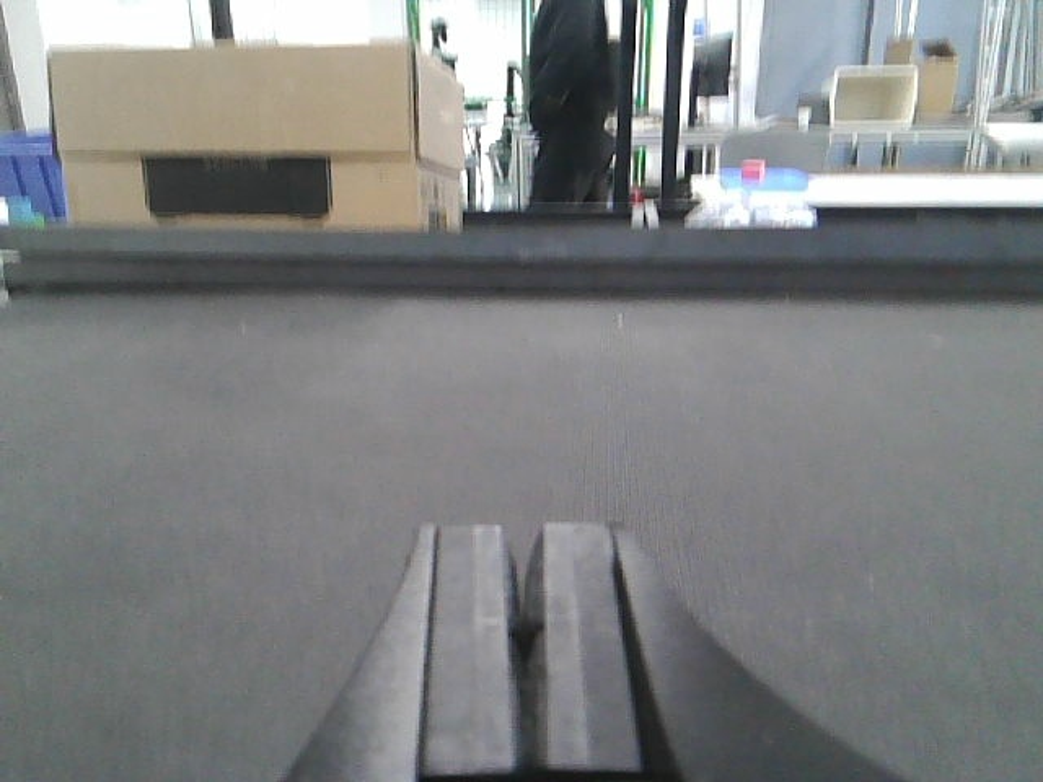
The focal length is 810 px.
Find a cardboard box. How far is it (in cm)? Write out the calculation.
Pixel: (305, 137)
Endpoints: (56, 136), (462, 136)
Size in pixels = 462 - 56 = 406 px
Physical size ≈ 51.1 cm
Depth = focal length · physical size / size in pixels = 810 · 51.1 / 406 = 101.9 cm
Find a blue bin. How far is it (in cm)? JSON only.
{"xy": [30, 171], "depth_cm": 162.4}
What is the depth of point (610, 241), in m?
0.940
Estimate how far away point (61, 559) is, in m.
0.442
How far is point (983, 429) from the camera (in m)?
0.575
